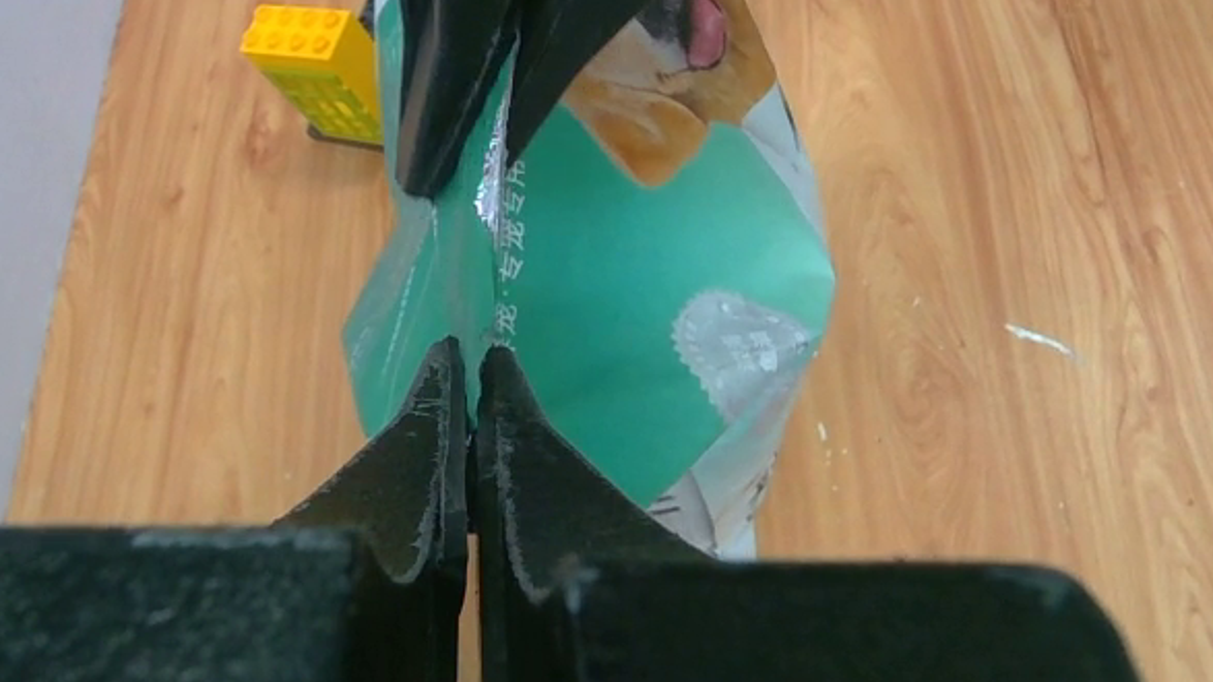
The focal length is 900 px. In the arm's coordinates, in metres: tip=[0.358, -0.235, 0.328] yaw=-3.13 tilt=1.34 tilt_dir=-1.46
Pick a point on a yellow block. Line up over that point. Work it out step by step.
Yellow block: at (304, 44)
Spot straight below the gripper: (730, 563)
Gap right in the picture ~ -0.184 m
Gap up in the picture ~ 0.262 m
Picture right, in the arm's axes = (cos(yaw), sin(yaw)) = (cos(-3.13), sin(-3.13)) = (-1.000, -0.012)
Picture up, in the arm's axes = (-sin(yaw), cos(yaw)) = (0.012, -1.000)
Move = gap right * picture right + gap up * picture up = -0.184 * (-1.000, -0.012) + 0.262 * (0.012, -1.000) = (0.187, -0.260) m
Goal = tip + move = (0.358, -0.235) + (0.187, -0.260) = (0.545, -0.495) m
Distance to move = sqrt(0.187**2 + (-0.260)**2) = 0.320 m
Lined up to begin with (within 0.02 m)? 0.320 >= 0.02, so no
